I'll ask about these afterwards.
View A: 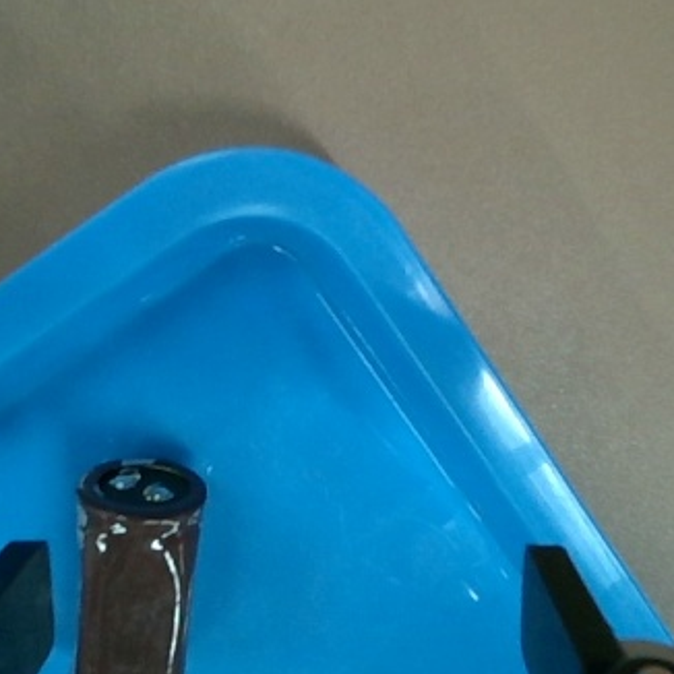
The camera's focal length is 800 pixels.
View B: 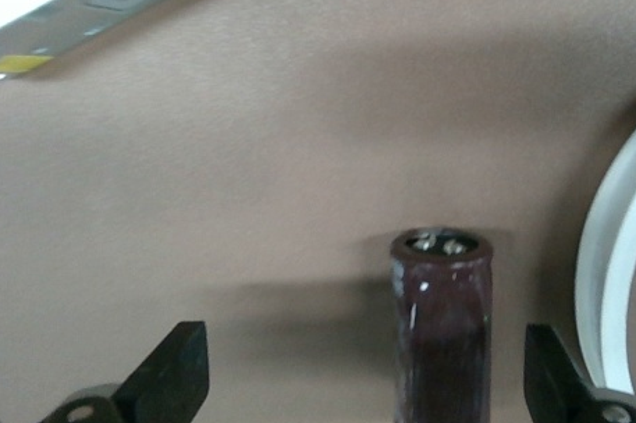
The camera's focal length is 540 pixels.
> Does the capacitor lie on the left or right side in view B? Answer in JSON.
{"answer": "right"}
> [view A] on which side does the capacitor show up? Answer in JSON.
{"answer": "left"}
